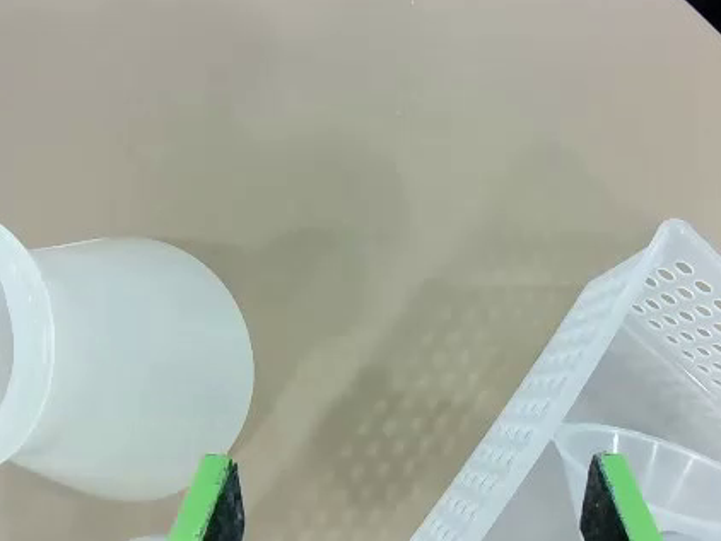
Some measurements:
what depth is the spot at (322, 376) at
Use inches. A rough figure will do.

10

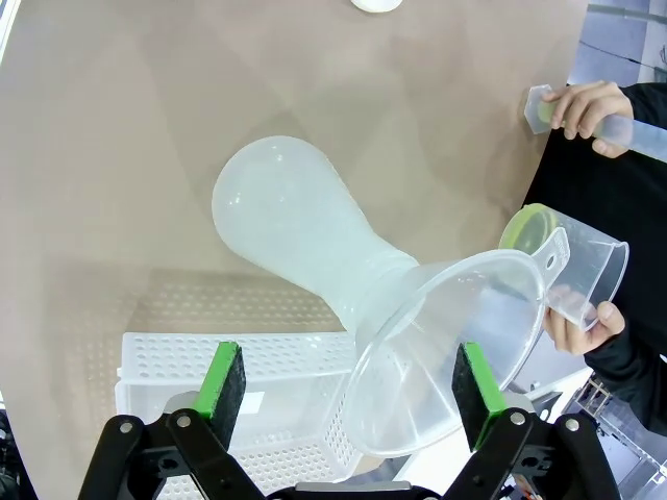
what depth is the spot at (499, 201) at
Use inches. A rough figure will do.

18

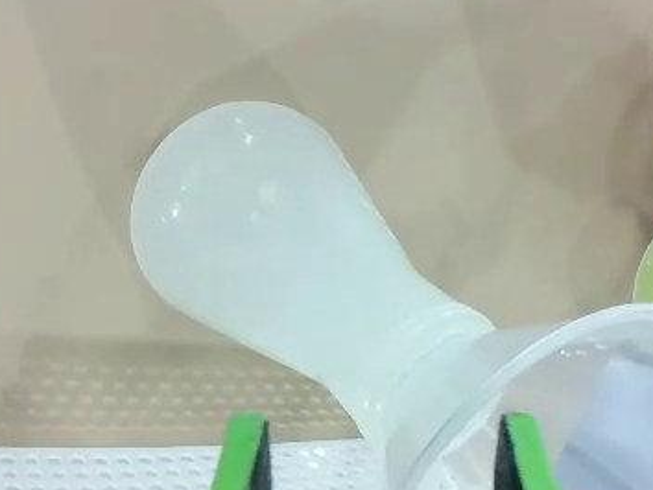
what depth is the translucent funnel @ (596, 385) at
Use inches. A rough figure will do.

6

